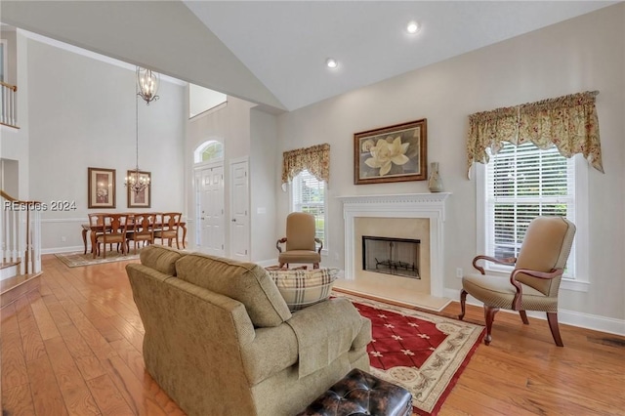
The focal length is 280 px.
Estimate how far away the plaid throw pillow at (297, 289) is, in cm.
151.9
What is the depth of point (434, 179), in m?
3.674
